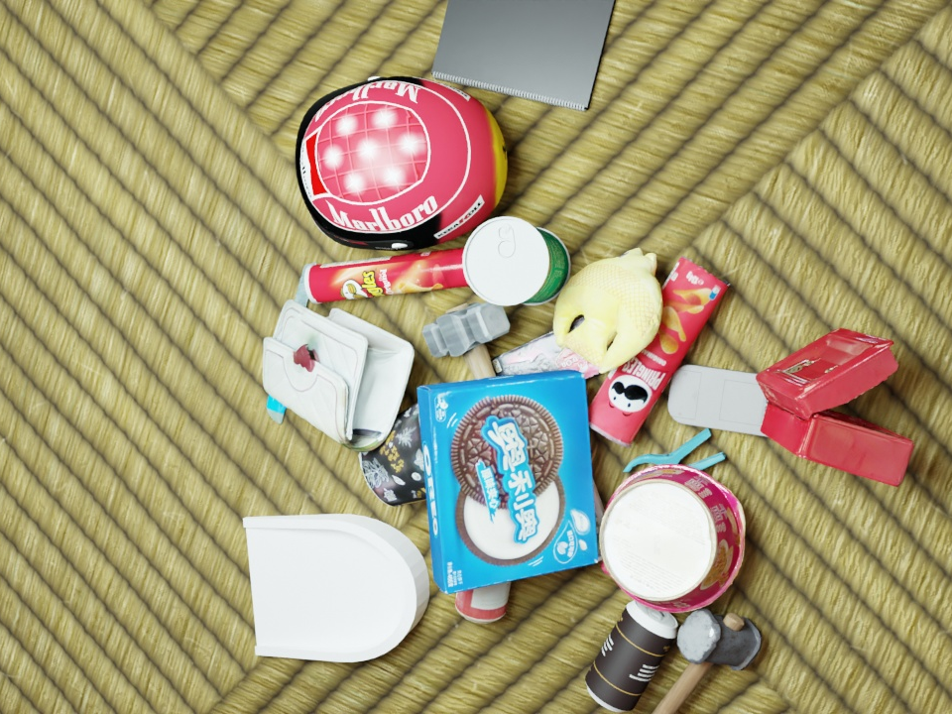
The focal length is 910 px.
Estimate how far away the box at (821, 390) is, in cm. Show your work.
Edge pixels: (769, 438), (907, 438)
Physical span parallel to the image plane: about 15.4 cm
Apparent span = 907 - 769 = 138 px
Depth = focal length * physical span / apparent span = 910 * 15.4 / 138 = 101.6 cm
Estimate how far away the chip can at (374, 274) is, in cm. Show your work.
Edge pixels: (305, 285), (463, 267)
Physical span parallel to the image plane: about 20.5 cm
Apparent span = sqrt((463 - 305)^2 + (285 - 267)^2) = 159 px
Depth = focal length * physical span / apparent span = 910 * 20.5 / 159 = 117.3 cm
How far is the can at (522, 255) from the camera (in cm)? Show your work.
Edge pixels: (462, 261), (570, 261)
Physical span parallel to the image plane: about 13.0 cm
Apparent span = 570 - 462 = 108 px
Depth = focal length * physical span / apparent span = 910 * 13.0 / 108 = 109.5 cm
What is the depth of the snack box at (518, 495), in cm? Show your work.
Edge pixels: (498, 377), (516, 581)
Physical span parallel to the image plane: about 24.1 cm
Apparent span = sqrt((516 - 498)^2 + (581 - 377)^2) = 205 px
Depth = focal length * physical span / apparent span = 910 * 24.1 / 205 = 107.0 cm
